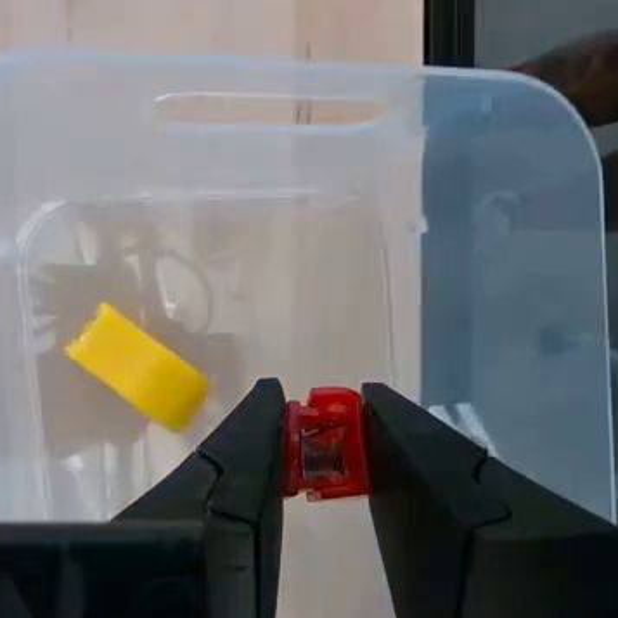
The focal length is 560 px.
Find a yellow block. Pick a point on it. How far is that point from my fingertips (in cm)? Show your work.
Where the fingertips would meet: pixel (319, 414), depth ~ 11.0 cm
Yellow block: pixel (134, 364), depth ~ 15.1 cm
Forward = object depth - fingertip depth = 15.1 - 11.0 = 4.1 cm
Right of the fingertips ~ -4.6 cm
Down from the fingertips ~ -0.6 cm
Total distance = sqrt(forward**2 + right**2 + down**2) = sqrt(4.1**2 + (-4.6)**2 + (-0.6)**2) = 6.2 cm
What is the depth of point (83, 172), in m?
0.168
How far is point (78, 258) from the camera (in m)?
0.168
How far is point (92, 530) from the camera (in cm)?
3.6
